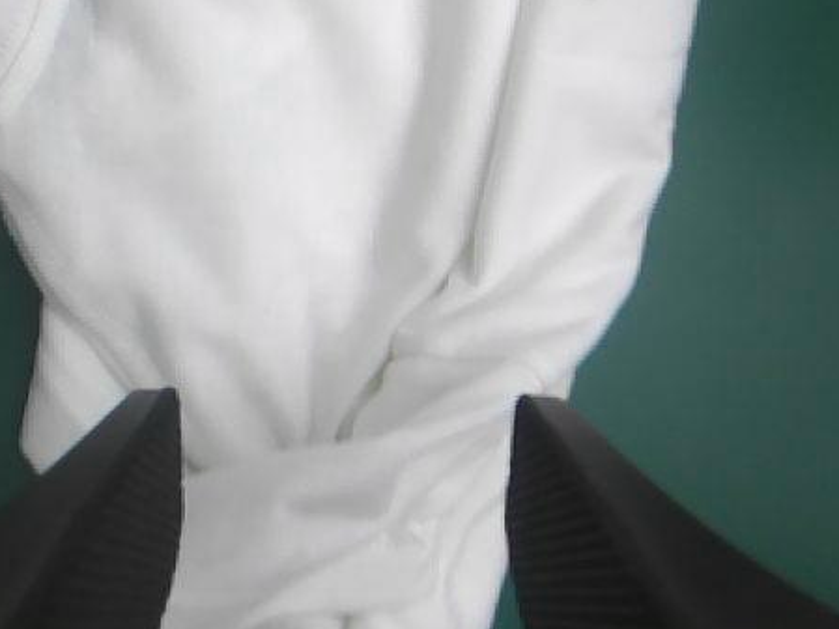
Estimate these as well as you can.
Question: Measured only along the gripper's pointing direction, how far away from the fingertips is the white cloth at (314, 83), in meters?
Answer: 0.17 meters

